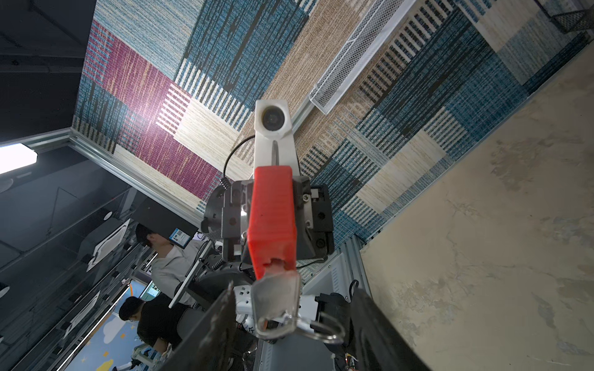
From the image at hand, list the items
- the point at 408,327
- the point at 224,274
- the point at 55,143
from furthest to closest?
the point at 55,143, the point at 408,327, the point at 224,274

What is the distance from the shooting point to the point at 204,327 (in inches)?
2.77

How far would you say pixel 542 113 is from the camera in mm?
425

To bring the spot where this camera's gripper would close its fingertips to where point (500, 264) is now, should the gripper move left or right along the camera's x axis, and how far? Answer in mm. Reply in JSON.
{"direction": "right", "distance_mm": 345}

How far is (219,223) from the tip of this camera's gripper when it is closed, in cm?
19.6

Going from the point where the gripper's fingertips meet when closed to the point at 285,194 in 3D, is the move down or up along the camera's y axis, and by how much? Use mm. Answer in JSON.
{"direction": "up", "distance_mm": 45}

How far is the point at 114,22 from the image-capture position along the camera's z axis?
521 mm

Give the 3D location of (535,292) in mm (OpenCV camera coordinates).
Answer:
(345, 146, 298)

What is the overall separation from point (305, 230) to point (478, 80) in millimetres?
629

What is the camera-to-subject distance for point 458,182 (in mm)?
503

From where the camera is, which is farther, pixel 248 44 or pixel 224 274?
pixel 248 44

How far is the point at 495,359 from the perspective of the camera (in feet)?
0.963

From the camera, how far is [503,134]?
47.2cm

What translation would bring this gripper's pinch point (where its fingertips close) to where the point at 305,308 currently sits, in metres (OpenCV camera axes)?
(0.025, 0.194, 0.340)

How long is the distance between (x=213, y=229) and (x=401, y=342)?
249mm

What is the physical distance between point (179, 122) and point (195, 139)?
0.198 feet

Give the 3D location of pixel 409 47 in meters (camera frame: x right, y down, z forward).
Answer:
(0.279, -0.306, 0.504)

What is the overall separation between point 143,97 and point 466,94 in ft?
2.851

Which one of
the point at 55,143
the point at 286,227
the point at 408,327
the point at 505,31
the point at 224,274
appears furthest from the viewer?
the point at 55,143

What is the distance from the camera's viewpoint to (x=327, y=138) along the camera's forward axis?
60.8 cm

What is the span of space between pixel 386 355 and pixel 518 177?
526 mm

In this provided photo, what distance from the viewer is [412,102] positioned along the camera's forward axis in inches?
21.70

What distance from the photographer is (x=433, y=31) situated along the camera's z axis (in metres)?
0.488

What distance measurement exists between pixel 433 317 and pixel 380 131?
0.420 meters

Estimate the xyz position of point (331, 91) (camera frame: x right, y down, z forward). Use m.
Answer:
(0.087, -0.199, 0.484)

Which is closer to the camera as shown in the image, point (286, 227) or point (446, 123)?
point (286, 227)

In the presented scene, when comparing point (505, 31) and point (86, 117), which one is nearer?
point (505, 31)
